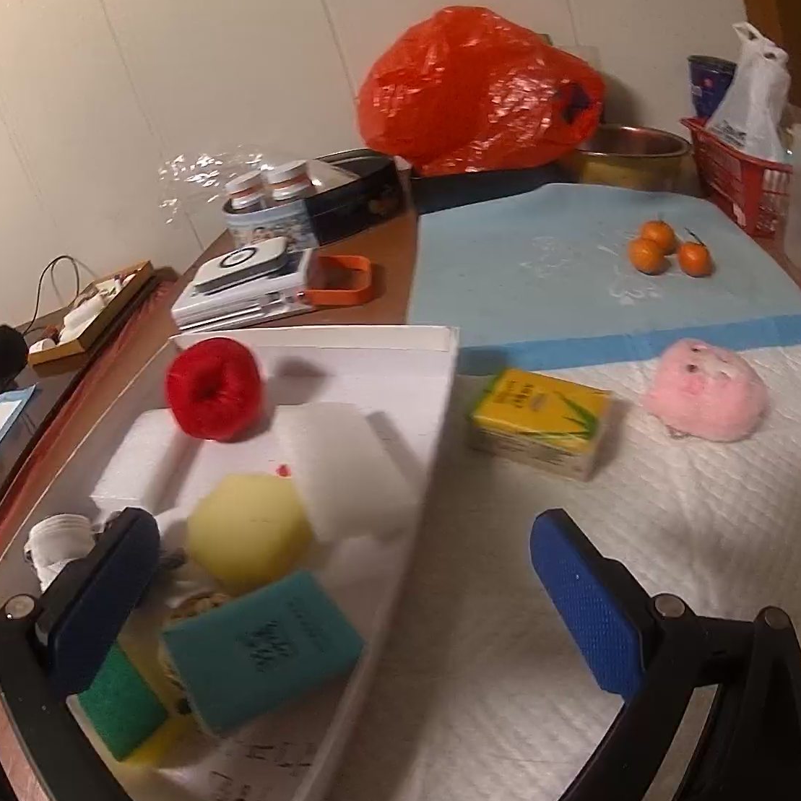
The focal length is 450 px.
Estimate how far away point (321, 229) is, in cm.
51.6
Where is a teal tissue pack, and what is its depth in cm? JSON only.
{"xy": [263, 650], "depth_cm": 14.7}
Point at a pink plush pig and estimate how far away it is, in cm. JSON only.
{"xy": [705, 397], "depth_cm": 17.7}
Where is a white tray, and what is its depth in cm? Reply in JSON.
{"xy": [422, 356], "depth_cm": 28.9}
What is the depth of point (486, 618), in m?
0.171
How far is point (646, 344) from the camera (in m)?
0.262
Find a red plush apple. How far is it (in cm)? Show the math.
Location: (214, 386)
Edges: (214, 337), (214, 440)
Size in the image = 440 - 337 = 103 px
Actual size ≈ 7.1 cm
Distance = focal length * actual size / size in the image = 450 * 7.1 / 103 = 31.0 cm
